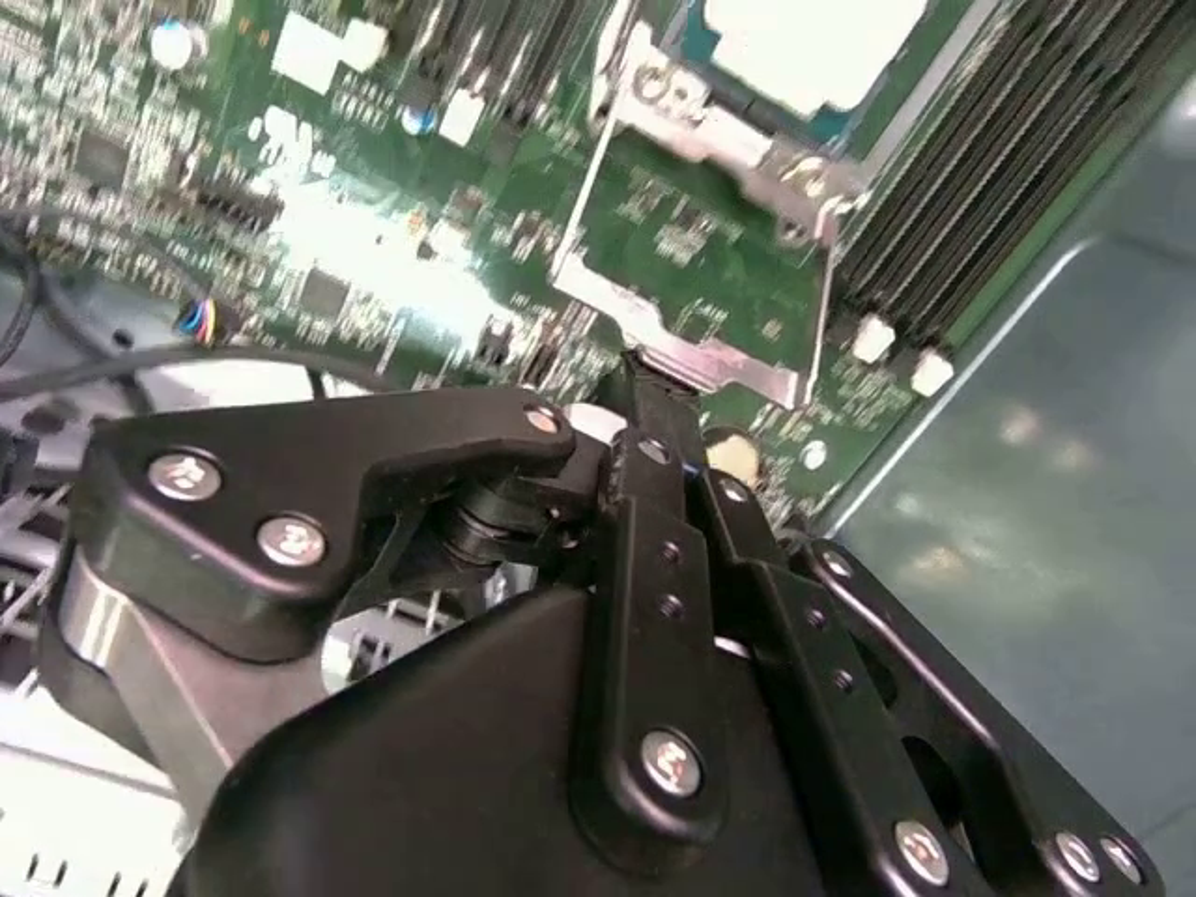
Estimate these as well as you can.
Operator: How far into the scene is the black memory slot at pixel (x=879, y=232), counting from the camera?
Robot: 0.190m.
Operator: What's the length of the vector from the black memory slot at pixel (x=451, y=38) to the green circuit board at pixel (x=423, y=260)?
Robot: 0.053m.
